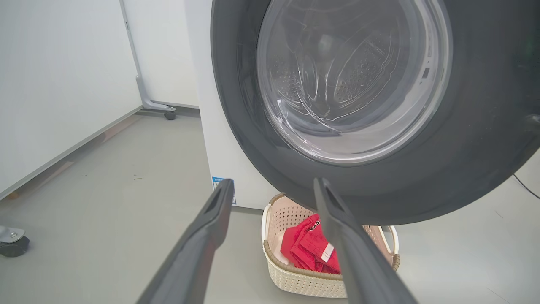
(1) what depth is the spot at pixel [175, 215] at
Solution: 57.3 cm or so.
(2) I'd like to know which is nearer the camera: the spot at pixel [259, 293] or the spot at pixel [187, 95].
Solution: The spot at pixel [259, 293] is closer.
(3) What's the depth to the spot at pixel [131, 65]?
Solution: 95.1 cm from the camera.
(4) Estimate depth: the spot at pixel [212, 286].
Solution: That's 44.3 cm.
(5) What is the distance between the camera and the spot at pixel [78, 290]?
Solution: 39.7 cm from the camera.
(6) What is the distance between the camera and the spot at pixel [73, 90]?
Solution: I'd estimate 71.0 cm.
